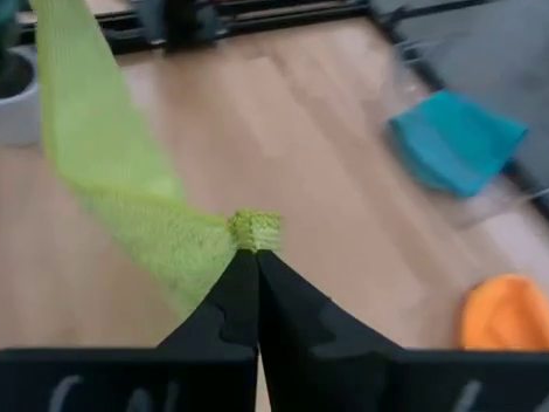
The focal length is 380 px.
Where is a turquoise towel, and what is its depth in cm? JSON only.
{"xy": [456, 142], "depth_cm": 55.2}
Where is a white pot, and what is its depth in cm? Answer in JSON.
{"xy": [7, 115], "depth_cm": 42.0}
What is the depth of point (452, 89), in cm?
62.8
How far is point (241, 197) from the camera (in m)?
0.479
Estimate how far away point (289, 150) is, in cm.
52.7
